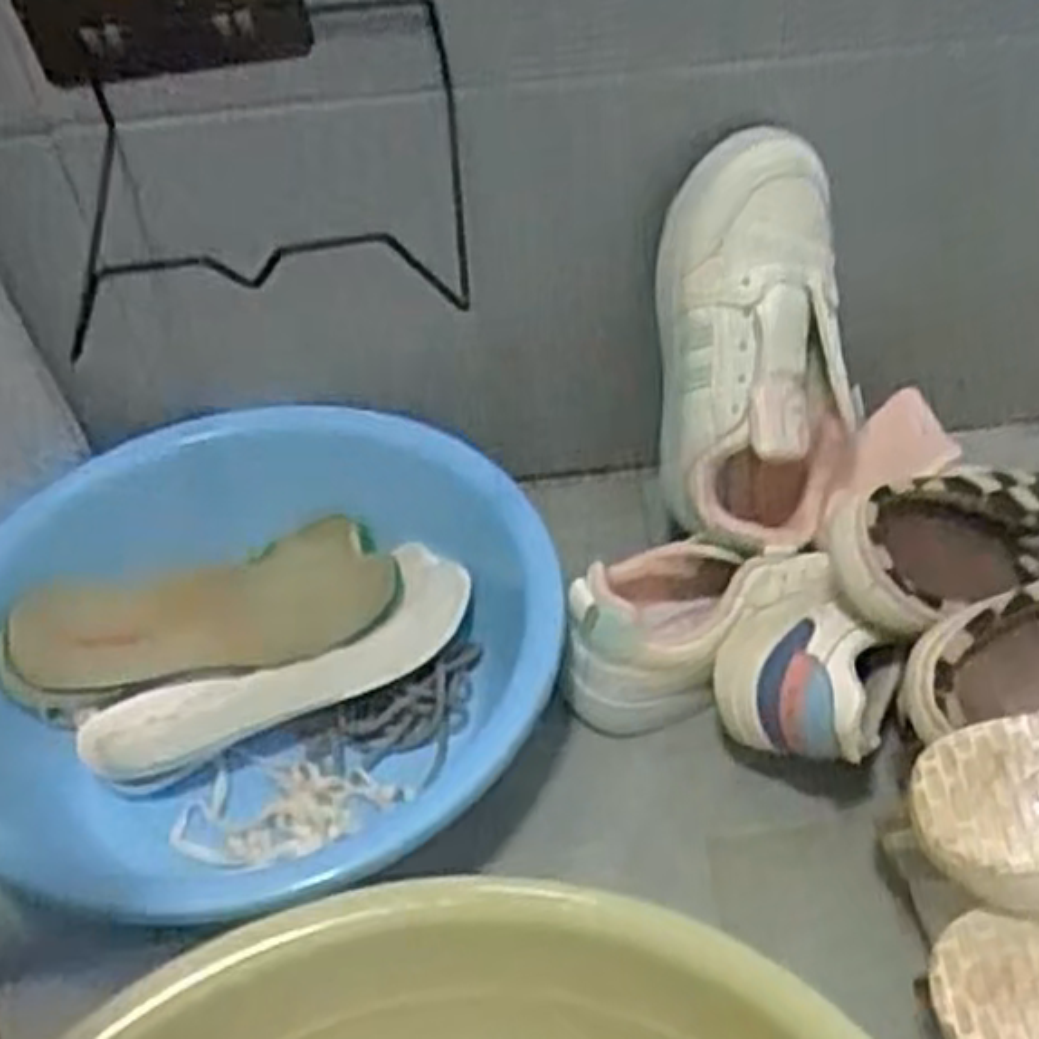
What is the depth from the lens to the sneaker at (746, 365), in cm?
75.5
